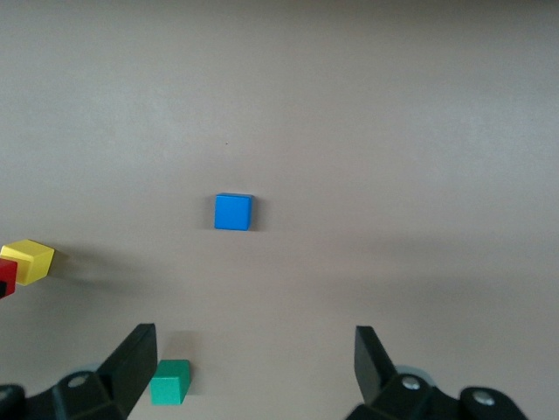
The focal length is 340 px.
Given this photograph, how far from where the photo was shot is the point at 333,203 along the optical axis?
0.54 m

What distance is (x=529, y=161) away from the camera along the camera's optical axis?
1.735 feet

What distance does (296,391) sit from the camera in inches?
22.92

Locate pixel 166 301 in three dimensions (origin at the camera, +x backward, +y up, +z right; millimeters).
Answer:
(-562, -150, -192)

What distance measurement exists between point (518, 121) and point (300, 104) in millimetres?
341

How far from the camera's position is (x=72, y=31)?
50.8cm

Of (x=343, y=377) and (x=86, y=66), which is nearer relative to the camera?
(x=86, y=66)

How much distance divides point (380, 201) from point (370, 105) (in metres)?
0.15

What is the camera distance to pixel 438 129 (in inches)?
20.62

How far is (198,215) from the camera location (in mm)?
543

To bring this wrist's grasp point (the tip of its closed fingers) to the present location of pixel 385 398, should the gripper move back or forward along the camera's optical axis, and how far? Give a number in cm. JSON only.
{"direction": "back", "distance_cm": 6.4}

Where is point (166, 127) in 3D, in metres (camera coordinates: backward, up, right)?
(-0.525, 0.131, -0.180)

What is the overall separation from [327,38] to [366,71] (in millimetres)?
77

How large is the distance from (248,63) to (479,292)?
1.722 feet

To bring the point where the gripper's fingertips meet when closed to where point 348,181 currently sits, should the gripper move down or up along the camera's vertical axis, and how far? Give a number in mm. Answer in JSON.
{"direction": "up", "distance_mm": 107}

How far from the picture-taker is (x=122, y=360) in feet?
0.39

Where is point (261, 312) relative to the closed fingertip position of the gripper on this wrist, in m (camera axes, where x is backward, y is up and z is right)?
(-0.400, -0.109, -0.023)

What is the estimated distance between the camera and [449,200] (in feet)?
1.76

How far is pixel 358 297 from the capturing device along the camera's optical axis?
559 millimetres

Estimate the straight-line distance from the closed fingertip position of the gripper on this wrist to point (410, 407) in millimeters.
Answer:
84

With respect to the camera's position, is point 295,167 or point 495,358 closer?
point 295,167

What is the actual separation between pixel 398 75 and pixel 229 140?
27.8 cm

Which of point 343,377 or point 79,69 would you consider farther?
point 343,377

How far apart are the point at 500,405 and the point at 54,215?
62.4cm

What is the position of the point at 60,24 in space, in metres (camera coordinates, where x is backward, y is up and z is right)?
(-0.507, 0.283, -0.334)
